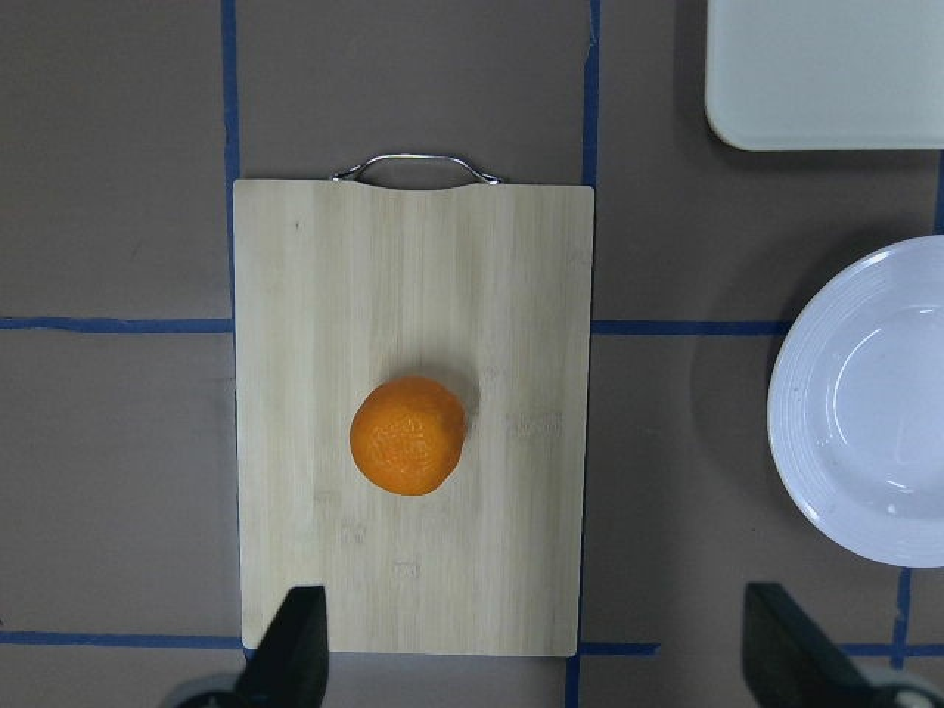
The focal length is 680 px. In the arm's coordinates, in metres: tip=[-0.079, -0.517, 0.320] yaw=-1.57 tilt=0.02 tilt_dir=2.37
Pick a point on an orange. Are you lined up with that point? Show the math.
Orange: pixel (406, 435)
Going straight down, the gripper lands at: (501, 384)
Error right in the picture ≈ -0.057 m
Error up in the picture ≈ -0.019 m
Picture right, in the arm's axes = (cos(yaw), sin(yaw)) = (cos(-1.57), sin(-1.57)) = (0.001, -1.000)
Picture up, in the arm's axes = (-sin(yaw), cos(yaw)) = (1.000, 0.001)
Move = error right × picture right + error up × picture up = -0.057 × (0.001, -1.000) + (-0.019) × (1.000, 0.001) = (-0.019, 0.057) m
New position = tip + move = (-0.079, -0.517) + (-0.019, 0.057) = (-0.098, -0.460) m
Length of the move = √((-0.019)² + 0.057²) = 0.060 m
Lined up (within 0.02 m)? 0.060 ≥ 0.02, so no
